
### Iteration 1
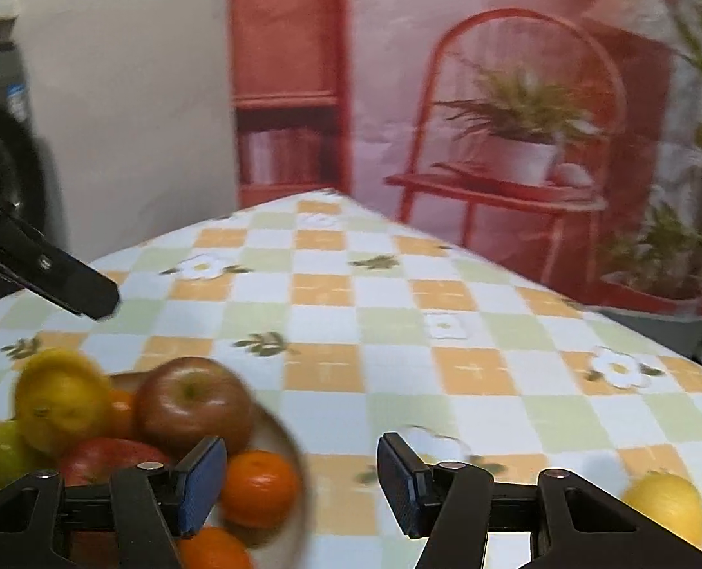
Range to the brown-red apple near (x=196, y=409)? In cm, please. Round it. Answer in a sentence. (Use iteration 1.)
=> The picture puts the brown-red apple near (x=196, y=409) at a depth of 21 cm.

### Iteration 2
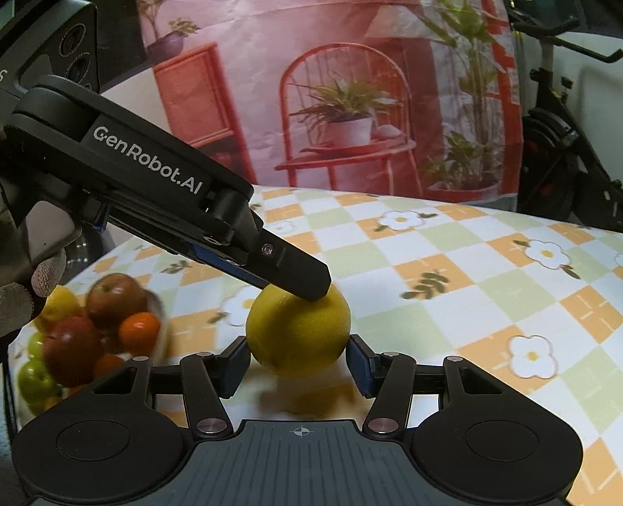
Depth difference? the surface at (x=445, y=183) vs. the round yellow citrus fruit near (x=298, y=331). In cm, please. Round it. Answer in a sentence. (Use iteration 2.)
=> Behind the round yellow citrus fruit near (x=298, y=331), at a greater camera distance, sits the surface at (x=445, y=183), by 83 cm.
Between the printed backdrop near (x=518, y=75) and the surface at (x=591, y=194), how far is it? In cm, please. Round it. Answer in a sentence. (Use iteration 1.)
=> In the real scene, the surface at (x=591, y=194) and the printed backdrop near (x=518, y=75) are separated by 28 cm, point to point.
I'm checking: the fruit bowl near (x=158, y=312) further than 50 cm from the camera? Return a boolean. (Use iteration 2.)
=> false
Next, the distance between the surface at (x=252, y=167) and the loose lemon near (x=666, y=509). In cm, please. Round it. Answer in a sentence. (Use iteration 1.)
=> Taking depth into account, the surface at (x=252, y=167) and the loose lemon near (x=666, y=509) are 81 cm apart.
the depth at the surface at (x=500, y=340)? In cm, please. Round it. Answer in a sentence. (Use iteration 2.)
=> The surface at (x=500, y=340) lies at roughly 16 cm from the camera.
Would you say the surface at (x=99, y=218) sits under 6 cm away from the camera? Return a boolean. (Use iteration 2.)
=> false
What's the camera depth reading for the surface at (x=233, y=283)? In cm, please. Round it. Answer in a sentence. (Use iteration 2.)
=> The distance from the camera to the surface at (x=233, y=283) is 29 cm.
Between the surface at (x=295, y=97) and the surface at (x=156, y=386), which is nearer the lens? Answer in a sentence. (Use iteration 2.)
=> From the camera's viewpoint, the closer of the surface at (x=156, y=386) and the surface at (x=295, y=97) is the surface at (x=156, y=386).
